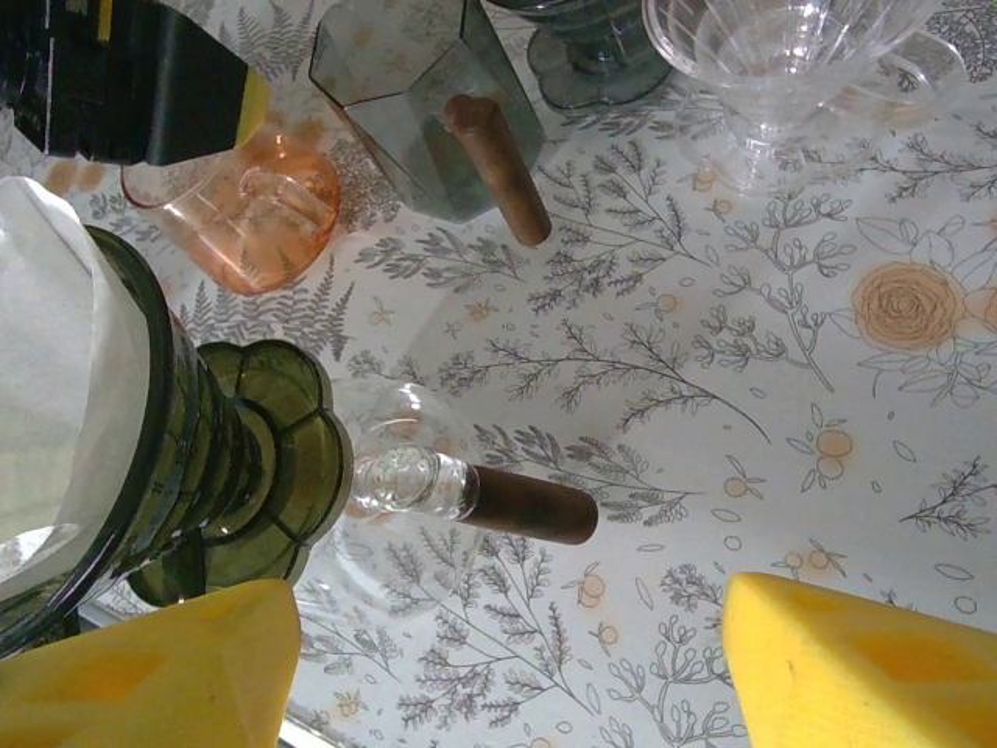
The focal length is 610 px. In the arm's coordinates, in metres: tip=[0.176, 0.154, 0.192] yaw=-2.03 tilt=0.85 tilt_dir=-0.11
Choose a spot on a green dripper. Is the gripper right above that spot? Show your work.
Green dripper: pixel (187, 452)
Where the gripper would land: (667, 596)
Gap right in the picture ~ -0.080 m
Gap up in the picture ~ 0.033 m
Picture right, in the arm's axes = (cos(yaw), sin(yaw)) = (cos(-2.03), sin(-2.03)) = (-0.443, -0.896)
Picture up, in the arm's axes = (-sin(yaw), cos(yaw)) = (0.896, -0.443)
Move = gap right * picture right + gap up * picture up = -0.080 * (-0.443, -0.896) + 0.033 * (0.896, -0.443) = (0.065, 0.057) m
New position = tip + move = (0.176, 0.154) + (0.065, 0.057) = (0.241, 0.211) m
Length of the move = sqrt(0.065**2 + 0.057**2) = 0.086 m
Lined up (within 0.02 m)? 0.086 >= 0.02, so no
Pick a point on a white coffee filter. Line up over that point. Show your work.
White coffee filter: pixel (47, 374)
Where the gripper would land: (667, 596)
Gap right in the picture ~ -0.141 m
Gap up in the picture ~ 0.062 m
Picture right, in the arm's axes = (cos(yaw), sin(yaw)) = (cos(-2.03), sin(-2.03)) = (-0.443, -0.896)
Picture up, in the arm's axes = (-sin(yaw), cos(yaw)) = (0.896, -0.443)
Move = gap right * picture right + gap up * picture up = -0.141 * (-0.443, -0.896) + 0.062 * (0.896, -0.443) = (0.118, 0.099) m
New position = tip + move = (0.176, 0.154) + (0.118, 0.099) = (0.294, 0.253) m
Length of the move = sqrt(0.118**2 + 0.099**2) = 0.154 m
Lined up before the move (within 0.02 m)? 0.154 >= 0.02, so no
